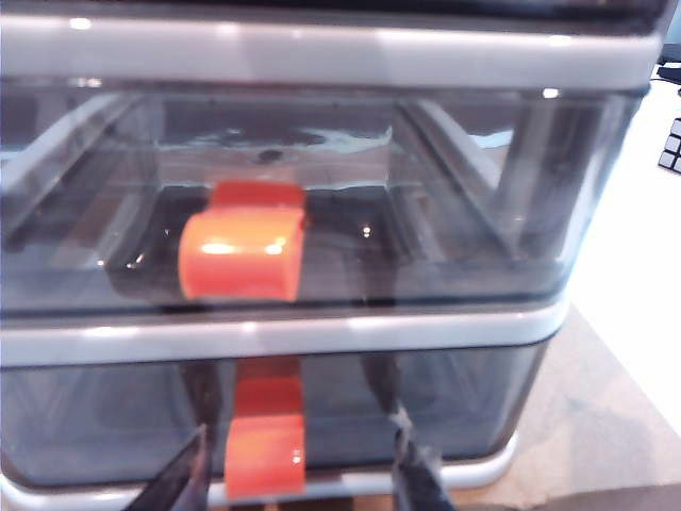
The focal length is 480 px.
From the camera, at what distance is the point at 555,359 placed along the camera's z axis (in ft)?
0.564

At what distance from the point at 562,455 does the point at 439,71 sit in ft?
0.379

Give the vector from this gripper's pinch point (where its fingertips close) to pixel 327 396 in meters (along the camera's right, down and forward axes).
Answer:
(0.004, -0.006, 0.017)

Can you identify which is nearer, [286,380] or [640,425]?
[286,380]

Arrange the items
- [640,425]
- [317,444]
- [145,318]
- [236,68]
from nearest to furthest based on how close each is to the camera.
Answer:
[236,68], [145,318], [317,444], [640,425]

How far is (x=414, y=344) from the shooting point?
0.104 metres

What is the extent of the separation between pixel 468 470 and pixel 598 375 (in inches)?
2.72

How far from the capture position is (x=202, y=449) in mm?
89

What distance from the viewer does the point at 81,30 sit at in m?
0.069

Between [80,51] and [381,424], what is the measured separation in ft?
0.322

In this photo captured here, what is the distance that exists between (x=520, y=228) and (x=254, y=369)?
64mm

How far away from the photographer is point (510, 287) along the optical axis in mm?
103

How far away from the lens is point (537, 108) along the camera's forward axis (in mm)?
84

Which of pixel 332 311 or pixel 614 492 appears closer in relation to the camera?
pixel 332 311

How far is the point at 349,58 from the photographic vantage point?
0.075 metres

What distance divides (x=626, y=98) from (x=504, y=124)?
21 mm

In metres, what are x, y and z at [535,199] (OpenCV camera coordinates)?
(0.036, -0.011, 0.094)

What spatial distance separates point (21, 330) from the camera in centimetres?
9.3

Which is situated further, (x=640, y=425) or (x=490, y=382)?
(x=640, y=425)

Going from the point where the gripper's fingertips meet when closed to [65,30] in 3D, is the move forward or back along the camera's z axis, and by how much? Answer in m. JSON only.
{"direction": "back", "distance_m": 0.026}

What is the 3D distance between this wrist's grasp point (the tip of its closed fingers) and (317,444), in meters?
0.026

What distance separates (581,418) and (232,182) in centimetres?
12.9

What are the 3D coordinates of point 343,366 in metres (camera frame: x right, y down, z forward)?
(-0.001, 0.025, 0.109)

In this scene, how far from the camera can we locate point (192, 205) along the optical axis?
0.288ft

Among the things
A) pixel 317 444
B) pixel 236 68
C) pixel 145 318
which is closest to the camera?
pixel 236 68

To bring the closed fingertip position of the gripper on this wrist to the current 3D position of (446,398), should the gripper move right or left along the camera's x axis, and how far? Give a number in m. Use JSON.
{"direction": "right", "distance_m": 0.033}

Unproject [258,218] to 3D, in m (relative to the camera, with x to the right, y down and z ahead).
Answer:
(-0.016, -0.007, 0.086)
